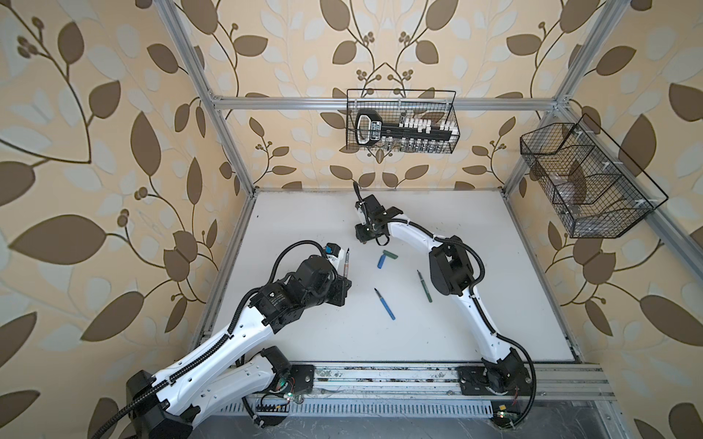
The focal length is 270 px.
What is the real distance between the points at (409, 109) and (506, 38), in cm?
33.5
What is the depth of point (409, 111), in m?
0.933
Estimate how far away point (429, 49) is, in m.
0.817
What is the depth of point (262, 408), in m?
0.728
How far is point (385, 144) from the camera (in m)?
0.885
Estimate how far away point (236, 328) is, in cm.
47.4
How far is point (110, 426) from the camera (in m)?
0.376
